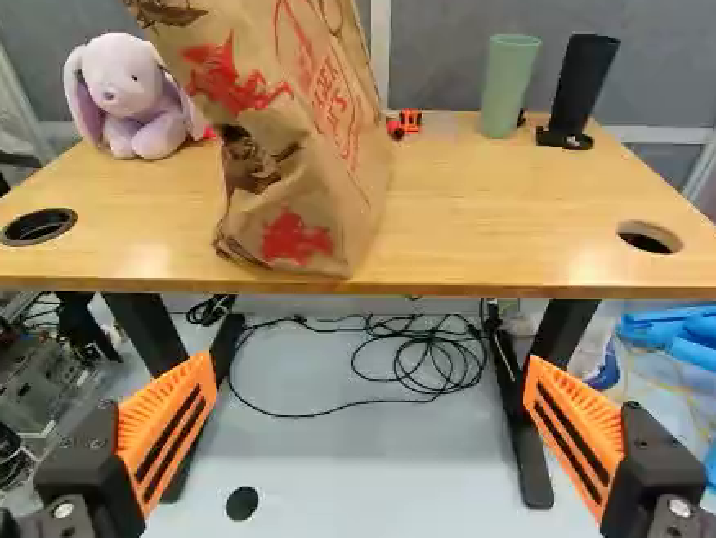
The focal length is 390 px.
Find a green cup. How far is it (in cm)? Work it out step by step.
Pixel: (507, 85)
Edges: (484, 82), (527, 89)
Span in pixels = √((527 − 484)² + (89 − 82)²) = 44 px
Actual span ≈ 8.1 cm
Depth = focal length × actual span ÷ span in pixels = 390 × 8.1 ÷ 44 = 71.8 cm
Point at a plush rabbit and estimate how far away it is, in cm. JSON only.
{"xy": [128, 98], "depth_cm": 62.3}
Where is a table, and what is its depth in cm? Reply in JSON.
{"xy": [491, 252], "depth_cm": 49.8}
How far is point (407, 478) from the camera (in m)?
0.972
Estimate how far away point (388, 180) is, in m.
0.638
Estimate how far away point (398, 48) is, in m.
0.863
